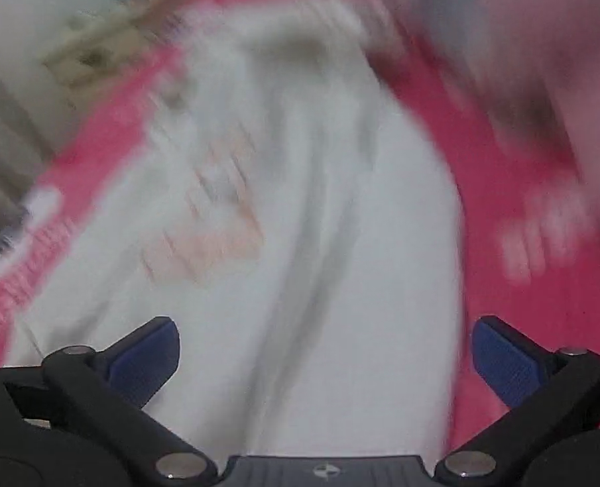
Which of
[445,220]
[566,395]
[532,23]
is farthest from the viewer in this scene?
[445,220]

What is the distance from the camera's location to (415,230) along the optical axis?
0.40 m

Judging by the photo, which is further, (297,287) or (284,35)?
(284,35)

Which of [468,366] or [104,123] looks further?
[104,123]

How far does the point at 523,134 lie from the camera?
411mm

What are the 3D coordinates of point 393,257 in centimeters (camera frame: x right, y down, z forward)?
(7.4, 1.1, 38.8)

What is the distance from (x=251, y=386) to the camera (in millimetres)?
367

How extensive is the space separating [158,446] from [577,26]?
0.907 feet

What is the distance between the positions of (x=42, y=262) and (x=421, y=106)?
0.54 meters

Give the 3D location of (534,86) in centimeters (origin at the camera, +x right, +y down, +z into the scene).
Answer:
(16.3, -10.7, 30.5)

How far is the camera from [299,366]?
14.26 inches

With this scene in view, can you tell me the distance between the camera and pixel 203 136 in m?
0.57

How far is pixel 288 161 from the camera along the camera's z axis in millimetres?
507

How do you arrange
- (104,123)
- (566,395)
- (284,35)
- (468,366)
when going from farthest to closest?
(104,123), (284,35), (468,366), (566,395)

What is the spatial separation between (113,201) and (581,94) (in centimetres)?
55.2

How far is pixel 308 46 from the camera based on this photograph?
51.5 cm

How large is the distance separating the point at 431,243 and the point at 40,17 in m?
1.77

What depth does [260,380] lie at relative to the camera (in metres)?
0.37

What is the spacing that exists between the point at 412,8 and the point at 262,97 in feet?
0.63

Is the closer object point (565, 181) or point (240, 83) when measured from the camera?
point (565, 181)

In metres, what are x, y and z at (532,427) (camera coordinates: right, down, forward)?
(0.035, 0.029, 0.067)

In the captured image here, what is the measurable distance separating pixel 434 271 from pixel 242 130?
0.914 feet

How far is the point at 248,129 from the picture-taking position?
0.53 meters
